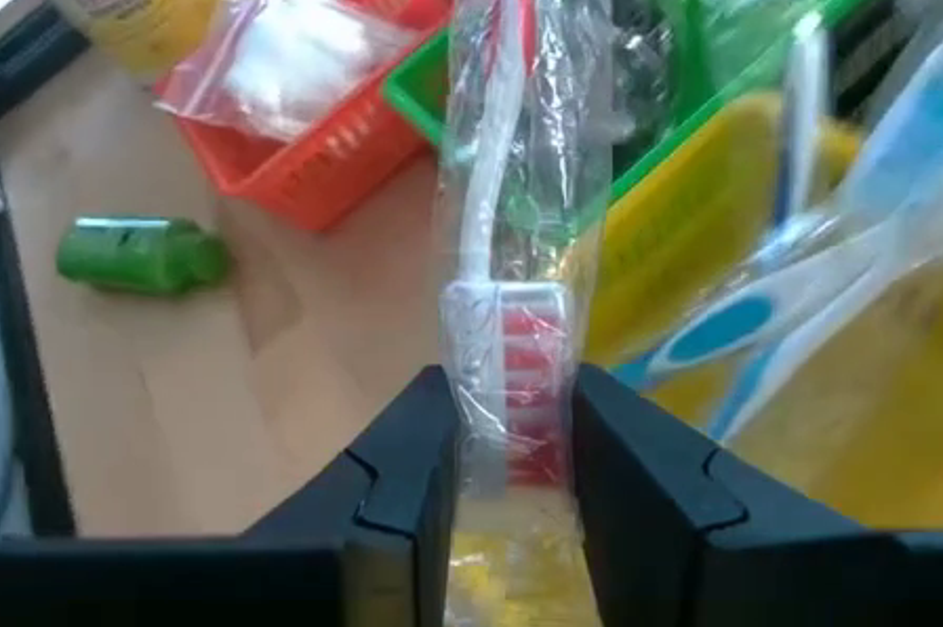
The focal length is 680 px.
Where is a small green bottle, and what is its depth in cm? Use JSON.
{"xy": [154, 257], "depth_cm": 32.6}
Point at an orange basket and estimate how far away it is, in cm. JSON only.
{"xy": [308, 177], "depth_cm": 28.8}
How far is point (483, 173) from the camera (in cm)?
11.3
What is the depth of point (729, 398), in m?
0.164
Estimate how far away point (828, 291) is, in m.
0.155
